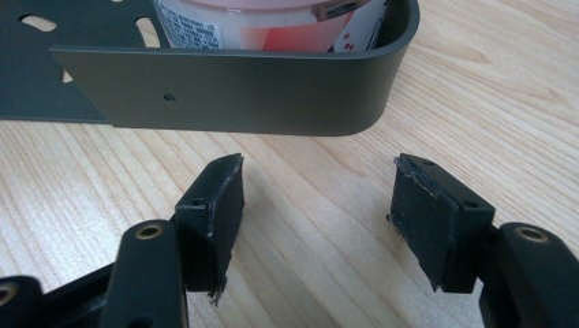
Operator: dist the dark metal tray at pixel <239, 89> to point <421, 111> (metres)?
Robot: 0.081 metres.
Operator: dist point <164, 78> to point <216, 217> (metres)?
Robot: 0.060 metres.
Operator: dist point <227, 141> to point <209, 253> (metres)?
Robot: 0.066 metres.
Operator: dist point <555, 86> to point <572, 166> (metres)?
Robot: 0.044 metres.
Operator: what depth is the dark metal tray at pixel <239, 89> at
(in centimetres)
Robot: 10.3 centimetres.
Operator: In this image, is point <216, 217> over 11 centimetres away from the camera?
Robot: No.
